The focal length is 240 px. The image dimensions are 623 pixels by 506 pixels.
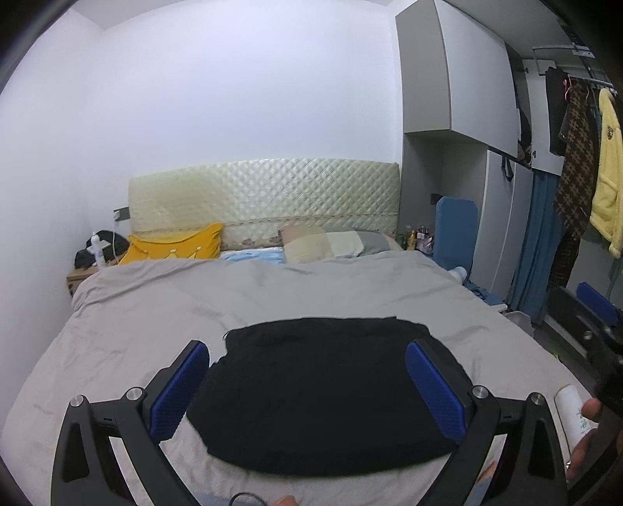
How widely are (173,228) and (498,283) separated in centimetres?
239.8

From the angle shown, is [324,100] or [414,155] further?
[414,155]

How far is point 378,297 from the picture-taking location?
862mm

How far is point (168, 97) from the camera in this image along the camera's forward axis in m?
1.02

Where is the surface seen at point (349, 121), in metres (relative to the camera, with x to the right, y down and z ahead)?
(0.265, -0.967, 1.312)

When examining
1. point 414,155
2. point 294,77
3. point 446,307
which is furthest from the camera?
point 414,155

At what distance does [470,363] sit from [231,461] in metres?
0.63

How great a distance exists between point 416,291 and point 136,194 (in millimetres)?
1639

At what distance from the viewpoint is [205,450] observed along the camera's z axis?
0.33 meters

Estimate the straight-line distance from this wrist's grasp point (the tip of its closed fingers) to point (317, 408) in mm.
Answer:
254

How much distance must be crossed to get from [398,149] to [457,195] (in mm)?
525

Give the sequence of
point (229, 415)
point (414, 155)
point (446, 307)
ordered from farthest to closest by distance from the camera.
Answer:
point (414, 155), point (446, 307), point (229, 415)

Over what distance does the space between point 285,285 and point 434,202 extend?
1337 millimetres

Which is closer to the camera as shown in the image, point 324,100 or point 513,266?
point 324,100

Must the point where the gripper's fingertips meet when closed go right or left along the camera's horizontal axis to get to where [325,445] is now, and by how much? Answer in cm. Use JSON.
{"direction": "right", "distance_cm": 2.5}

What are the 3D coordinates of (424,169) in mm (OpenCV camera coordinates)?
(827, -718, 1449)

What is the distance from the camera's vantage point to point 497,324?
2.167 feet

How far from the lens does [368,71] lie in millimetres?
1162

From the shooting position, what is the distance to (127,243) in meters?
1.26

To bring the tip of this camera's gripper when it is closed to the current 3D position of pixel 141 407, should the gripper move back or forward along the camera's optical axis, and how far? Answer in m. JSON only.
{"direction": "back", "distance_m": 0.072}

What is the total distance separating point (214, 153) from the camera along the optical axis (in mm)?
1246

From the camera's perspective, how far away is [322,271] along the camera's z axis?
1050mm

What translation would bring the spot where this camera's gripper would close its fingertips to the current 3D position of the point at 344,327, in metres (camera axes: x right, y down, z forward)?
(0.076, 0.087, 0.364)

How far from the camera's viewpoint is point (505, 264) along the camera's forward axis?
141.0 cm

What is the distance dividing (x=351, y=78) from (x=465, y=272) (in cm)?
143.6

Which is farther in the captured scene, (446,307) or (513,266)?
(513,266)

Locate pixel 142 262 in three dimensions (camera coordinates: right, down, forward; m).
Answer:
(-0.841, -0.039, 0.996)
